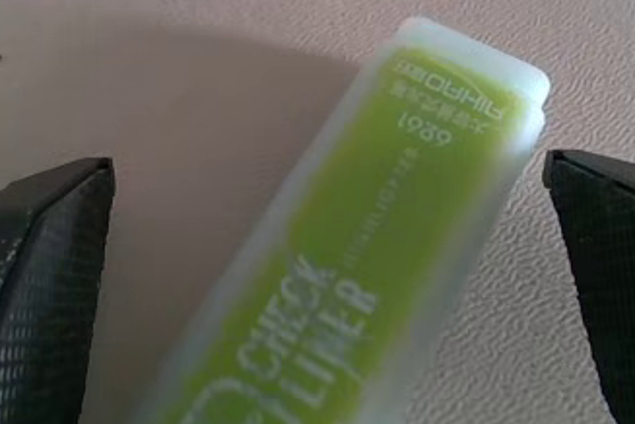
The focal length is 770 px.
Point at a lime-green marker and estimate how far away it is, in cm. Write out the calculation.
Position in the image: (329, 314)
Edges: (214, 287), (412, 390)
Apparent size = sqrt((412 - 214)**2 + (390 - 287)**2) = 223 px
Actual size ~ 2.4 cm
Depth = focal length * actual size / apparent size = 770 * 2.4 / 223 = 8.3 cm
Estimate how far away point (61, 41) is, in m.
0.12
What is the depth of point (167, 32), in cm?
12.4
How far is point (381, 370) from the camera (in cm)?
8.1
